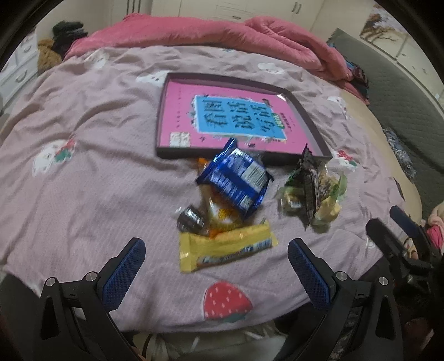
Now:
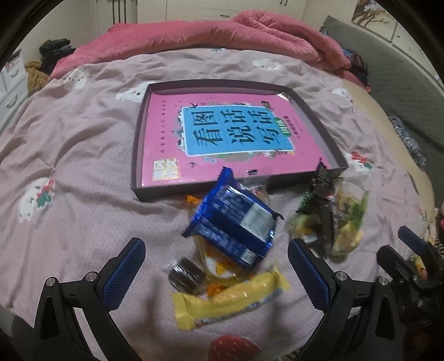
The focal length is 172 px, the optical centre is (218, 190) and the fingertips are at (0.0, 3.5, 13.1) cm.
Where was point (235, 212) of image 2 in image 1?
[238, 167]
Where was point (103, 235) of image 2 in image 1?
[123, 183]
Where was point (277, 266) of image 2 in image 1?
[268, 223]
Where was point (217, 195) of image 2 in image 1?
[226, 154]
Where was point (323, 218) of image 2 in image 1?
[306, 187]
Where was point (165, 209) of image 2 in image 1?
[180, 167]
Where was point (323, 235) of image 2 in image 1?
[306, 203]
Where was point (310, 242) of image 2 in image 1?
[296, 208]
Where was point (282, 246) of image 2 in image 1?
[272, 209]
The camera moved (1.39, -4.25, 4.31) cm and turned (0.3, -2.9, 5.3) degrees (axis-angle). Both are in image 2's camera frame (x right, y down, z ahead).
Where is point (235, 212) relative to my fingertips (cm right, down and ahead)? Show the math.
Same point in image 1: (238, 167)
Lens distortion: small
Without the rotation = (238, 167) rotated by (-0.3, 2.9, -5.3) degrees = (245, 166)
Shift in y = 166 − 212 = -46 px
Pixels from centre = 166 − 190 = -24 px
Depth = (focal length × move down − pixels from centre × move ahead) / shift = (172 × (-4.25) − (-24) × 4.31) / (-46) = (-731 − (-103.44)) / (-46) = -627.56 / (-46) = 13.6 cm
Right of the camera = (x − centre x) × depth / focal length = (235 − 218) × 13.6 / 172 = 1.3 cm
Down from the camera = (y − centre y) × depth / focal length = (212 − 190) × 13.6 / 172 = 1.7 cm
From the fingertips = (right, down, depth) − fingertips = (1.3, 1.7, 13.6) − (0.0, 3.5, 13.1) = (1.3, -1.8, 0.5) cm
Would closing now pinch that exact spot? maybe
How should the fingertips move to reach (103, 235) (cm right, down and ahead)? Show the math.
Same point in image 1: (123, 183)
Lens distortion: too large to triangulate
Estimated depth ≈ 14.2 cm
Right of the camera ≈ -11.7 cm
Down from the camera ≈ 4.6 cm
From the fingertips = (right, down, depth) − fingertips = (-11.7, 4.6, 14.2) − (0.0, 3.5, 13.1) = (-11.7, 1.1, 1.1) cm
Would closing now pinch that exact spot? no
